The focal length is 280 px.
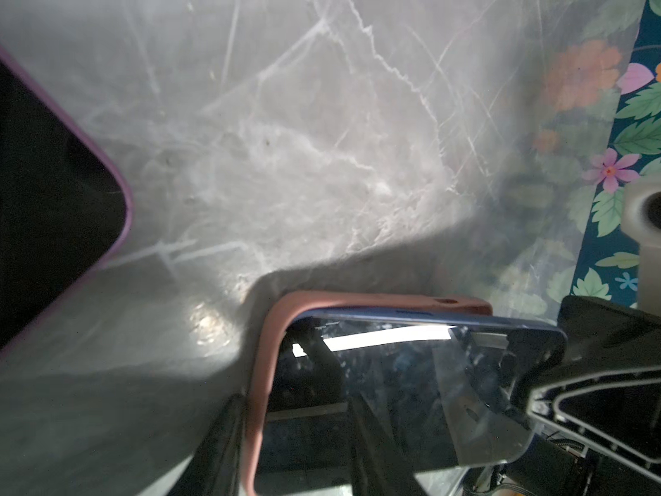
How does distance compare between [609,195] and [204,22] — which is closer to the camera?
[204,22]

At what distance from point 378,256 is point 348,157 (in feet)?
0.15

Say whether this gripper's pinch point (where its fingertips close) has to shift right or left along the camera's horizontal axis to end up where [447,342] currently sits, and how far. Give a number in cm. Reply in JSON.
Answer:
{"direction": "right", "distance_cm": 5.9}

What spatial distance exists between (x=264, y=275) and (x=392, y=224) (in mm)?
67

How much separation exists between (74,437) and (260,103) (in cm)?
9.3

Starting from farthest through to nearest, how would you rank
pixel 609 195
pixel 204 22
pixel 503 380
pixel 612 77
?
pixel 609 195
pixel 612 77
pixel 503 380
pixel 204 22

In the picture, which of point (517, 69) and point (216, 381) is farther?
point (517, 69)

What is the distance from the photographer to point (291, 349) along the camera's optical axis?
0.09m

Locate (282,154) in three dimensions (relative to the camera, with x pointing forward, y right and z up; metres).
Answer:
(0.083, -0.015, 0.027)

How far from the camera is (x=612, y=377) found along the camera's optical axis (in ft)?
0.42

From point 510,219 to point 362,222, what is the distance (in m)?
0.18

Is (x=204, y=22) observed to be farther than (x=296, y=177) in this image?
No

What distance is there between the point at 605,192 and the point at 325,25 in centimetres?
60.3

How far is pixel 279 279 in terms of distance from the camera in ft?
0.30

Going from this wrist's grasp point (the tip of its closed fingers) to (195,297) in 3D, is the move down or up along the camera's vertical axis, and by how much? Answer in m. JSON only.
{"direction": "up", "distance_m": 0.039}

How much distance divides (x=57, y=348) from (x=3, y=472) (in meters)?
0.03

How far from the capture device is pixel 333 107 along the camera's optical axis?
0.09m

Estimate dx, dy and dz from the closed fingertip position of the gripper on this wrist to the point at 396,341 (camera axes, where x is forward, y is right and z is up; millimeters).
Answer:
(15, 36, 19)

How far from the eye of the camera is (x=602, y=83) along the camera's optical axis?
32.9 cm

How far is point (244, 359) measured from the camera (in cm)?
8.9

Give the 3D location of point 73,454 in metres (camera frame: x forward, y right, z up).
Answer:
(0.060, -0.063, -0.048)

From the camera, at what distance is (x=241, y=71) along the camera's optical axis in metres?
0.07

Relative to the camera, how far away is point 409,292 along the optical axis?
15.3 centimetres

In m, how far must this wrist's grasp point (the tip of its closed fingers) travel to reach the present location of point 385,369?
0.04

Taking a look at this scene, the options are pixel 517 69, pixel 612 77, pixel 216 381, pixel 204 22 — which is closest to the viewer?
pixel 204 22

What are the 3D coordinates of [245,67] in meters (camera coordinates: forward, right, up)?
(0.070, -0.023, 0.044)

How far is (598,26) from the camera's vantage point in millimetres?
272
